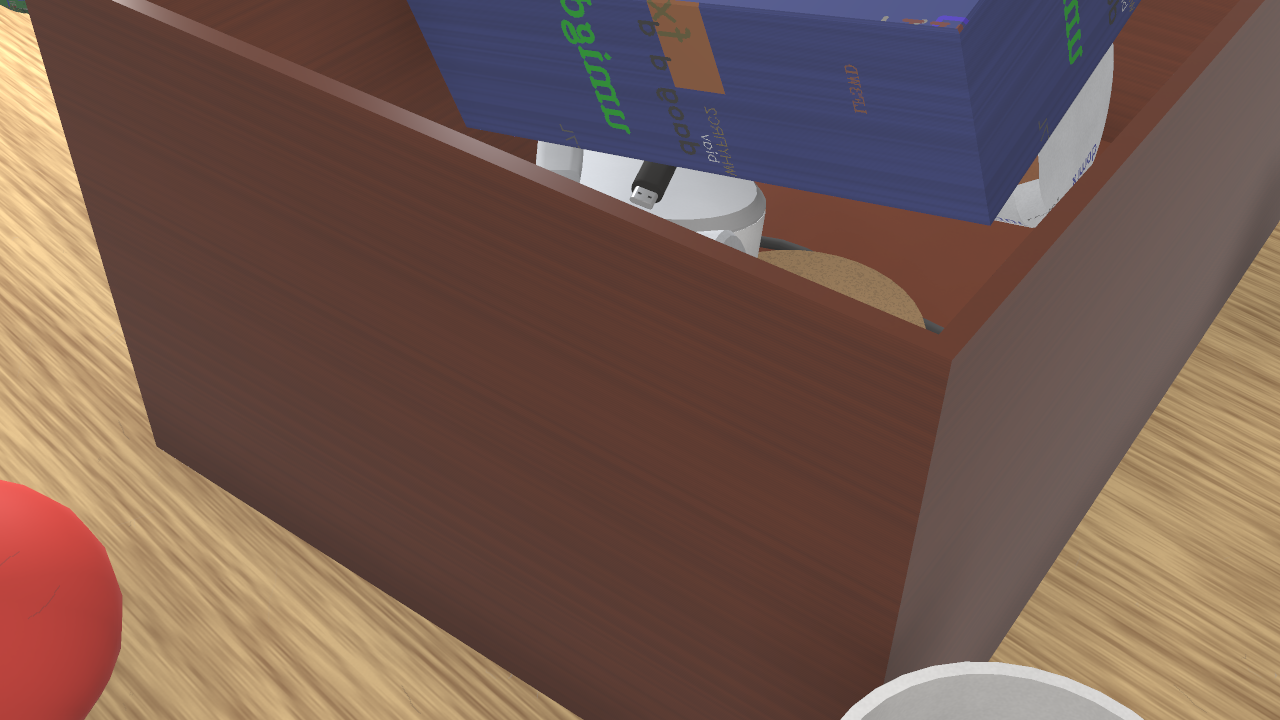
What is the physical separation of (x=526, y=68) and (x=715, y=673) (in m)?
0.201

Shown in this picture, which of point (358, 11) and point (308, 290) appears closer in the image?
point (308, 290)

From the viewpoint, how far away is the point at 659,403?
282mm

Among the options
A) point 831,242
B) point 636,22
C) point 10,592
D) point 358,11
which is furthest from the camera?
point 831,242

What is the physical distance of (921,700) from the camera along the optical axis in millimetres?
275

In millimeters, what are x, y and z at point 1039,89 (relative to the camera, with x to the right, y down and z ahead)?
(106, -72, 363)

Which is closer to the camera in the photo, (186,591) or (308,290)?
(308,290)

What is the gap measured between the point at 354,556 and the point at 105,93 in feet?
0.486

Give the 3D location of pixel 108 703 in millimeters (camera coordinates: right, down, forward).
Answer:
(-146, 94, 377)

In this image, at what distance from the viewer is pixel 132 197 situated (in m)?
0.373

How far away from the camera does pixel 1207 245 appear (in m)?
0.422

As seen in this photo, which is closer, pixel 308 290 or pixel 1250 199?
pixel 308 290

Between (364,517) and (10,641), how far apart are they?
0.100 metres

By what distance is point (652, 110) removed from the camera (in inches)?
15.94

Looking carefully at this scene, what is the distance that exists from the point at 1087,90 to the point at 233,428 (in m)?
0.295

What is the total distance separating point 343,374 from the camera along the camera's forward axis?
355 mm

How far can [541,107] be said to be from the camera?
17.17 inches

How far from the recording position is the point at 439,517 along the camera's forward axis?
364mm

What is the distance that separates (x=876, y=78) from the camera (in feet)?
1.128

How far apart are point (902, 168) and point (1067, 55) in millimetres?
58

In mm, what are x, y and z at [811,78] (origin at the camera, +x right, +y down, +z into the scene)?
(45, -73, 357)

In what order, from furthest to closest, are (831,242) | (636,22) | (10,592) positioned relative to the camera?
(831,242)
(636,22)
(10,592)

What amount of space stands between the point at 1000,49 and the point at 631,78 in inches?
4.35
